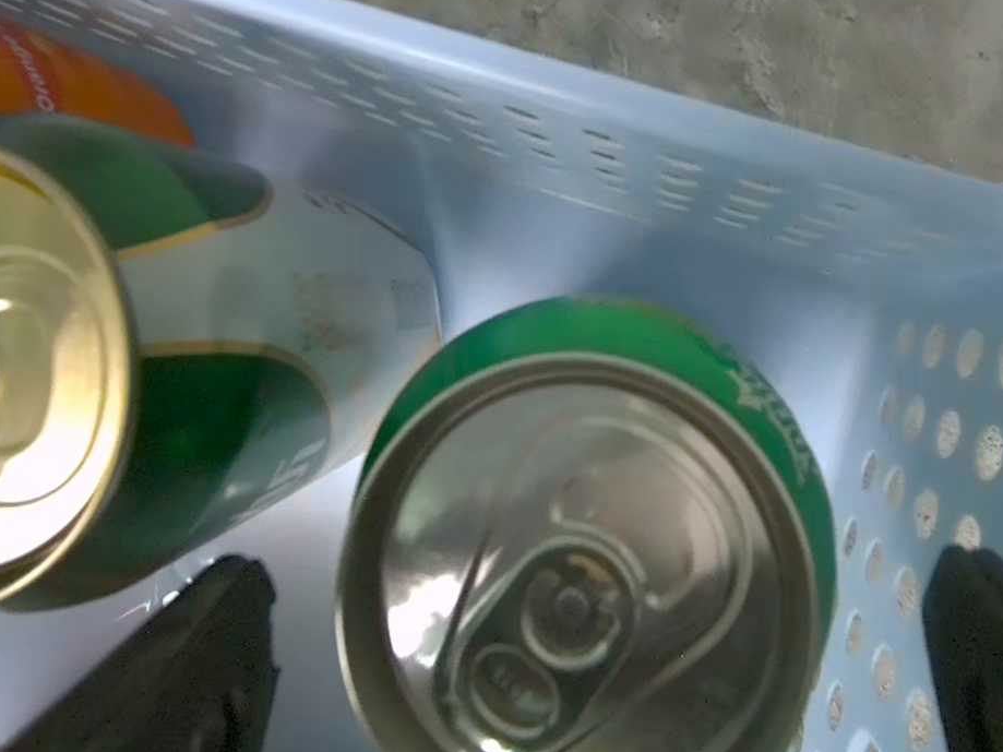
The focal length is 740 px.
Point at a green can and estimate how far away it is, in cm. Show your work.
Position in the image: (562, 744)
Endpoints: (349, 525), (823, 643)
Apparent size = √((823 − 349)² + (643 − 525)²) = 488 px
Real size ≈ 5.0 cm
Distance from the camera = focal length × real size ÷ apparent size = 740 × 5.0 ÷ 488 = 7.6 cm
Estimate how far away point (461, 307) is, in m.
0.193
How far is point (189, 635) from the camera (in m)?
0.074
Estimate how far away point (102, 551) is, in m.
0.089
